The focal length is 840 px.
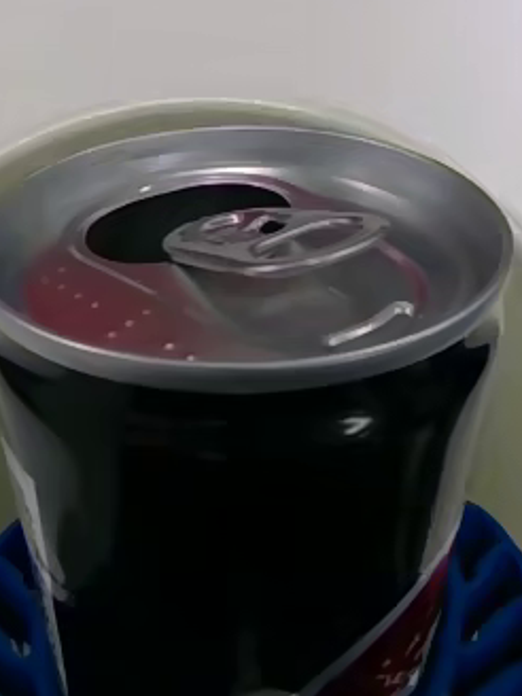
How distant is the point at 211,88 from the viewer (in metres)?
0.478

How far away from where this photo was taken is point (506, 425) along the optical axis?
0.255 m

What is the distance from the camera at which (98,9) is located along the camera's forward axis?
492 millimetres

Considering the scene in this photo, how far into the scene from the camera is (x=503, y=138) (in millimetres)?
471

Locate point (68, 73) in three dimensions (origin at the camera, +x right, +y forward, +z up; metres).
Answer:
(-0.115, 0.481, 0.164)

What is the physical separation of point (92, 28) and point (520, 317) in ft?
1.197

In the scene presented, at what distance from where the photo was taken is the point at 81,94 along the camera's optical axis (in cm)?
47.7

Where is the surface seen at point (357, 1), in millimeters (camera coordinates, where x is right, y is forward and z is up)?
(60, 494, 215)

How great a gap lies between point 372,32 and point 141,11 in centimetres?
14.3

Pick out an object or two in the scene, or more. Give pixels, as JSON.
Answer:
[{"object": "can", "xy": [247, 446]}]

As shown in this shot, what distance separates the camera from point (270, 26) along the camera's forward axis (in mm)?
490

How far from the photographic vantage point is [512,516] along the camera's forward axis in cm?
25.5

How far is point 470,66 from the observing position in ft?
1.583
